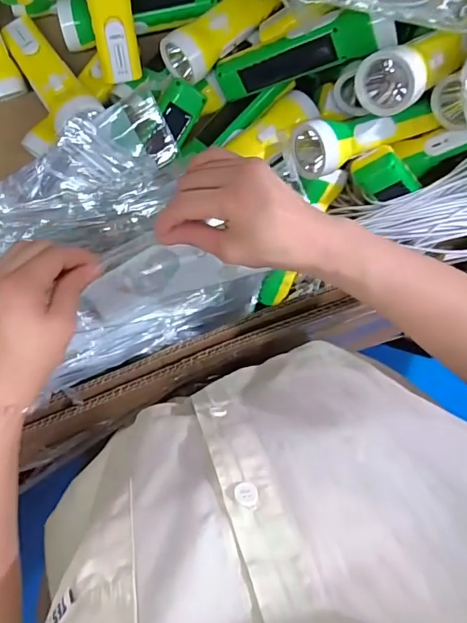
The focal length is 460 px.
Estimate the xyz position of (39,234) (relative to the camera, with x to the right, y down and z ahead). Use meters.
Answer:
(-0.182, -0.073, 0.400)

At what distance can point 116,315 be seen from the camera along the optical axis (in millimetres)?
411

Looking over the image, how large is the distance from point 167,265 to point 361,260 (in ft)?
0.50

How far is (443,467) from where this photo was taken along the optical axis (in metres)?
0.23

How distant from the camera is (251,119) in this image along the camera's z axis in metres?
0.47

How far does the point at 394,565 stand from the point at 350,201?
1.237 ft

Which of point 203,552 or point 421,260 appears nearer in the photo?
point 203,552

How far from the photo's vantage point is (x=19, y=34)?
1.411 ft

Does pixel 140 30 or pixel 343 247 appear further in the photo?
pixel 140 30

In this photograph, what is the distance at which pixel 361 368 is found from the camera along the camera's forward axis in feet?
1.12

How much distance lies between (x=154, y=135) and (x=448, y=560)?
39.4 centimetres

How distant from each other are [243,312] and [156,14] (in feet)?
1.08

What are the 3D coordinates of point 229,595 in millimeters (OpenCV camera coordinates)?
(-4, 117, 211)

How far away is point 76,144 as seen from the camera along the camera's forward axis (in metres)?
0.41

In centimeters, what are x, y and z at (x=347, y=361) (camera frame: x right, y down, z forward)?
(8.1, 3.3, 35.7)

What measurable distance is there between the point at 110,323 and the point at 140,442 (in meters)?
0.14

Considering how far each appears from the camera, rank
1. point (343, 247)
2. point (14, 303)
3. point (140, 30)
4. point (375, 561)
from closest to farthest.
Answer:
1. point (375, 561)
2. point (14, 303)
3. point (343, 247)
4. point (140, 30)

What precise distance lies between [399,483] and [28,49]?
1.624 ft

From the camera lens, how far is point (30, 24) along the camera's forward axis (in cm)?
43.9

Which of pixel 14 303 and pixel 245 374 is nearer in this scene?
pixel 14 303

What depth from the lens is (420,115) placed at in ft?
1.48

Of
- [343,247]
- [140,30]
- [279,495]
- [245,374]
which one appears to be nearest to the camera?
[279,495]

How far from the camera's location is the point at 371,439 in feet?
0.81
